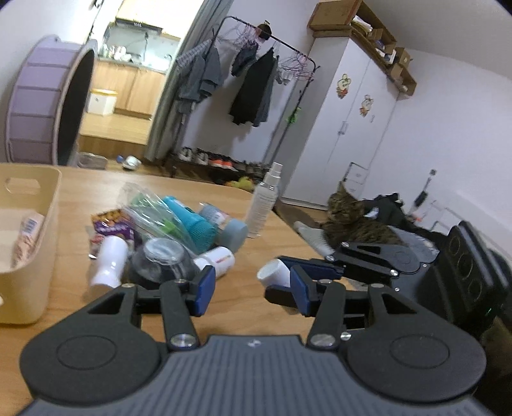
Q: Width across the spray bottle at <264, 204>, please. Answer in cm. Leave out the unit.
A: 3.9
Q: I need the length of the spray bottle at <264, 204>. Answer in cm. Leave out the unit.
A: 13.6
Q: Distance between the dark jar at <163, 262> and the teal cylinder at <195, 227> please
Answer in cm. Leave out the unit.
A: 10.2
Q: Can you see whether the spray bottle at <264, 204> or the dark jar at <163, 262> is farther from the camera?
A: spray bottle
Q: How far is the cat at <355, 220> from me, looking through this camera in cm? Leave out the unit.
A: 69.0
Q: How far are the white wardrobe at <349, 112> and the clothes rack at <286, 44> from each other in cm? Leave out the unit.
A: 91.6
